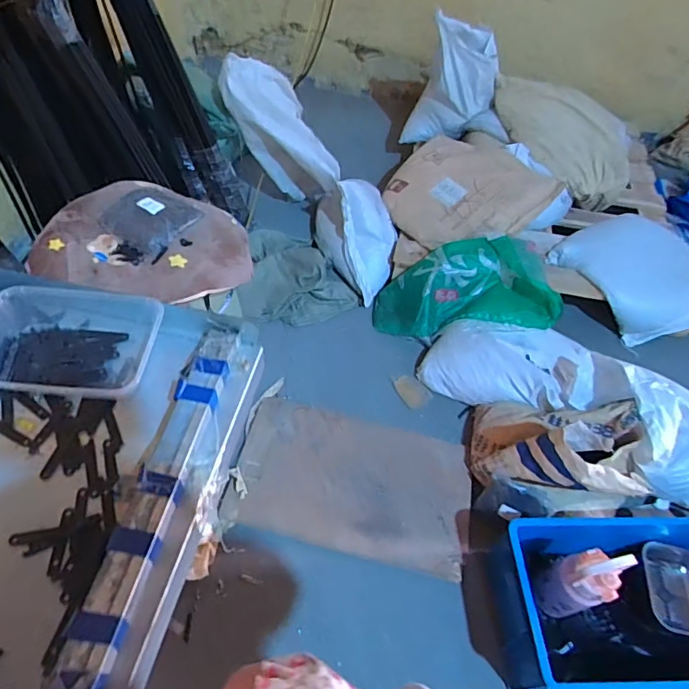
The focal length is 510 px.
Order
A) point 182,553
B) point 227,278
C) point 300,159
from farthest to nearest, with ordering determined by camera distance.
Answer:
point 300,159, point 227,278, point 182,553

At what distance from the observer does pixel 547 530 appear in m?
1.08

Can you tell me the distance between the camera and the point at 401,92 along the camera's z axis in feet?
7.79

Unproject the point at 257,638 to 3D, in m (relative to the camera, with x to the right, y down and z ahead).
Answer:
(-0.179, 0.602, 1.066)

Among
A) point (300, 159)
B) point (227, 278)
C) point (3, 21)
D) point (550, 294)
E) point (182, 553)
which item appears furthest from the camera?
point (300, 159)

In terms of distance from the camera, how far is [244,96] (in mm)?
1597

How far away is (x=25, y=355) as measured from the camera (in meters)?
0.48

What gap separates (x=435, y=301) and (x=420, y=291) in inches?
2.29

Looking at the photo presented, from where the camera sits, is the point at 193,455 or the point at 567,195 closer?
the point at 193,455

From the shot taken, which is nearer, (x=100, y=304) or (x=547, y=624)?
(x=100, y=304)

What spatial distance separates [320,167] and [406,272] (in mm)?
487

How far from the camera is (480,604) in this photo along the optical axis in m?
1.13

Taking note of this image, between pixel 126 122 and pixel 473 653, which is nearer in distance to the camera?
pixel 473 653

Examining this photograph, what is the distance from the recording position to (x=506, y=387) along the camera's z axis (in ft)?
4.57

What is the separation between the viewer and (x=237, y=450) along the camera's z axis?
1.30m

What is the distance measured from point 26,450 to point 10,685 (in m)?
0.17

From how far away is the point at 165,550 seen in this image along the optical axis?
0.39 meters

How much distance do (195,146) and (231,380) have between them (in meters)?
1.37

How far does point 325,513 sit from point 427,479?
0.27 meters

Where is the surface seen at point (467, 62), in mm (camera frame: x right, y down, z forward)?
(446, -1028, 1830)

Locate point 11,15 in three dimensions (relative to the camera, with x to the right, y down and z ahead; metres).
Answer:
(-0.761, -0.754, 1.137)

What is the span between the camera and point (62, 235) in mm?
1013

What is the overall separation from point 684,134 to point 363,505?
2234 millimetres
